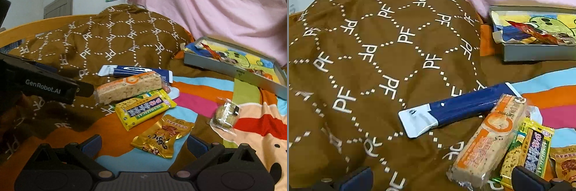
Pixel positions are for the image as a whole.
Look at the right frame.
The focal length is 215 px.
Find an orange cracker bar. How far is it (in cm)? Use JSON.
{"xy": [487, 140], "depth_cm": 21.6}
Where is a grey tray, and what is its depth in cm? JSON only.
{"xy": [572, 55], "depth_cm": 35.0}
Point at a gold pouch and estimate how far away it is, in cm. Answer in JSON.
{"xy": [573, 166], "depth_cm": 22.6}
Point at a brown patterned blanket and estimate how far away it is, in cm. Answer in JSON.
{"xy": [348, 67], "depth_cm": 28.6}
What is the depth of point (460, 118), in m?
0.273
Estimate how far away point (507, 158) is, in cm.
22.6
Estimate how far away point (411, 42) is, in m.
0.338
